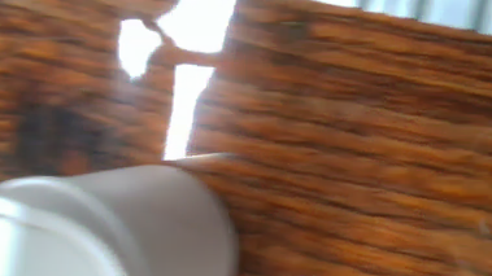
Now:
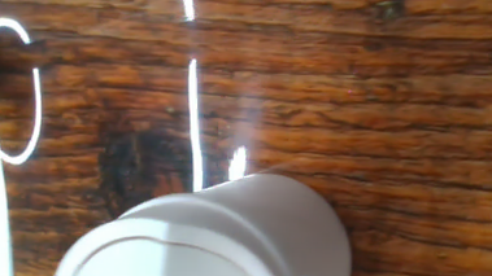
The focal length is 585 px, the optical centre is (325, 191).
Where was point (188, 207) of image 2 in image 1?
[52, 198]
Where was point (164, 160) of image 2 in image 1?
[73, 137]
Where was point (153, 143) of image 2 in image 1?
[66, 119]
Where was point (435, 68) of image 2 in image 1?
[331, 92]
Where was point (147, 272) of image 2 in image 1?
[1, 254]
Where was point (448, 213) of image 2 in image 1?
[327, 229]
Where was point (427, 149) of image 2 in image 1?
[315, 167]
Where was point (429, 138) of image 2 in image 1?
[317, 156]
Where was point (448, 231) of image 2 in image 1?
[325, 246]
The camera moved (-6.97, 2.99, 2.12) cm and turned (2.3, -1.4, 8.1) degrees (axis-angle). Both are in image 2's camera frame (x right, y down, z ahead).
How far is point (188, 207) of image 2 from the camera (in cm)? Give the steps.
Match in image 1: (52, 198)
Lens distortion: small
With the camera's turn undone = (52, 198) rotated by (-2.3, 1.4, -8.1) degrees = (74, 258)
Parallax in x = 74 - 188 = -114 px
Pixels from centre = 74 - 325 = -251 px
Depth = (focal length × move right - pixels from centre × move ahead) / parallax = (585 × (-6.97) - (-251) × 2.12) / (-114) = (-4077.45 - (-532.12)) / (-114) = -3545.33 / (-114) = 31.1 cm
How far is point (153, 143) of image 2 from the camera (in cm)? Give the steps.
Match in image 1: (66, 119)
Lens distortion: small
With the camera's turn undone = (66, 119) rotated by (-2.3, 1.4, -8.1) degrees = (78, 179)
Parallax in x = 78 - 153 = -75 px
Pixels from centre = 78 - 325 = -247 px
Depth = (focal length × move right - pixels from centre × move ahead) / parallax = (585 × (-6.97) - (-247) × 2.12) / (-75) = (-4077.45 - (-523.64)) / (-75) = -3553.81 / (-75) = 47.4 cm
